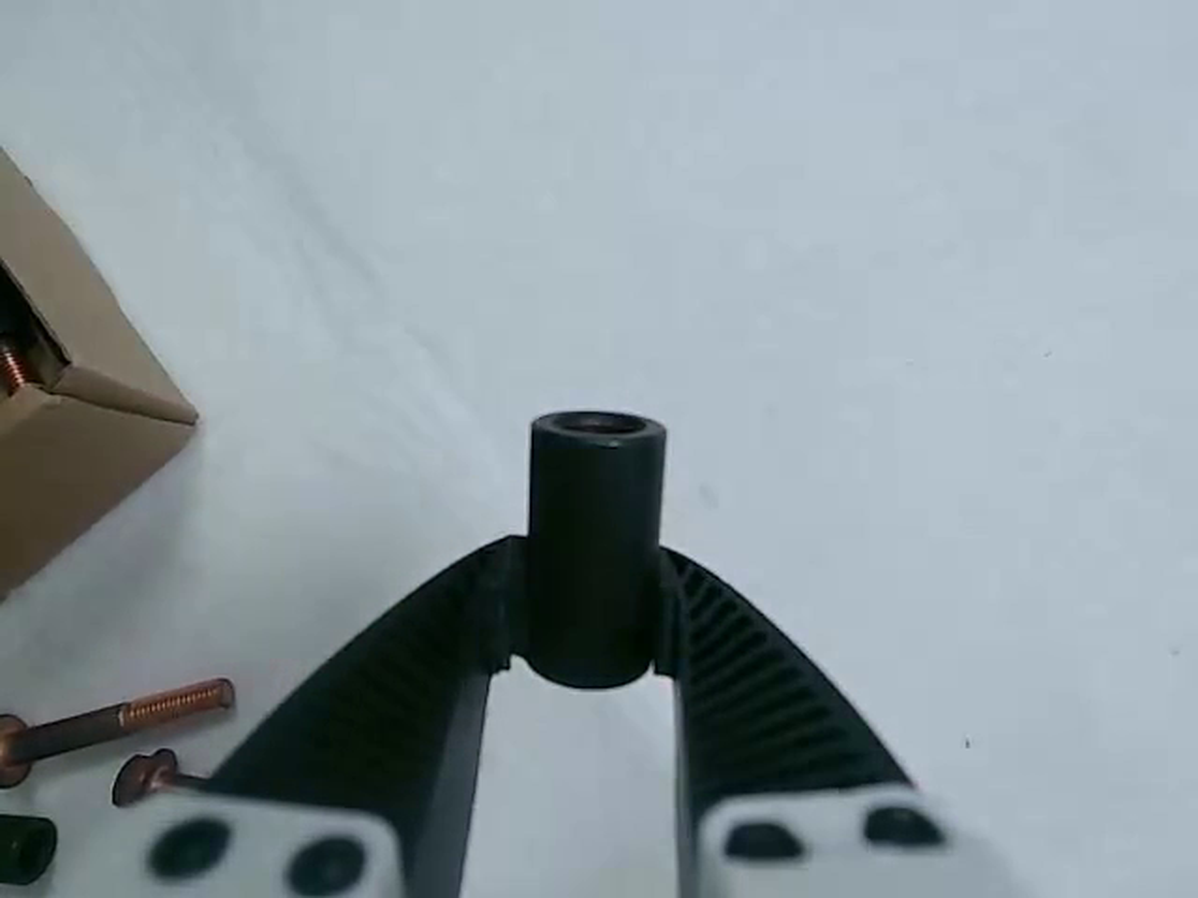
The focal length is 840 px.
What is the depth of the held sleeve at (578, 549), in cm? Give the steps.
Physical size: about 2.0 cm
Edges: (530, 547), (659, 554)
Size in pixels = sqrt((659 - 530)^2 + (554 - 547)^2) = 129 px
Distance = focal length * physical size / size in pixels = 840 * 2.0 / 129 = 13.0 cm
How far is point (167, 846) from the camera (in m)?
0.073
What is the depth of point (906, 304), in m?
0.246
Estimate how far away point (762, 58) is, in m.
0.260
